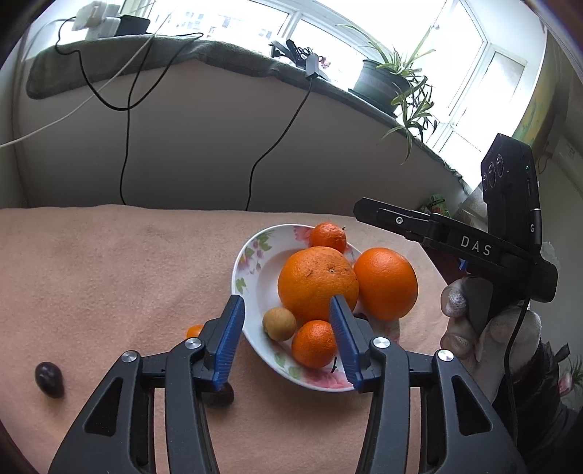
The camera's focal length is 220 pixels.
- estimated depth of the spot at pixel [465, 153]: 1.395 m
- the spot at pixel [375, 296] depth: 0.187 m
- distance from camera to the spot at pixel [406, 93]: 0.330 m
